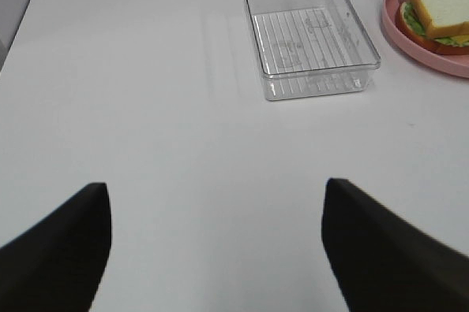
- Compute the lateral displacement of the plate at [455, 65] from the center of the fingertips. No need to be exact.
- Something like 28 cm right.
- gripper pushed 51 cm where it points... still short of the plate at [455, 65]? Reply YES or NO.
- NO
